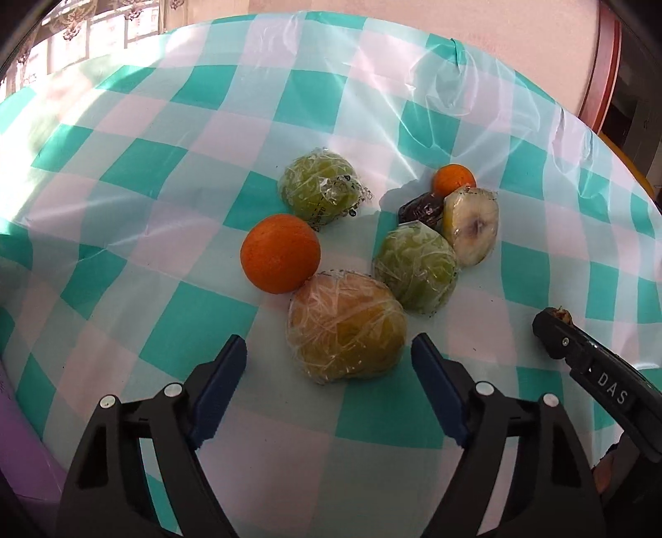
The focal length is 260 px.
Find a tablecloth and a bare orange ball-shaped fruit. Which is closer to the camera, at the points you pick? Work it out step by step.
Tablecloth: pixel (173, 174), depth ≈ 15.6 cm
Bare orange ball-shaped fruit: pixel (280, 253), depth ≈ 12.5 cm
Depths: 12.5 < 15.6
Answer: bare orange ball-shaped fruit
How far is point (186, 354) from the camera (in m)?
0.116
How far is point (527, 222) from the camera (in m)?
0.188
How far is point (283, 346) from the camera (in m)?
0.129
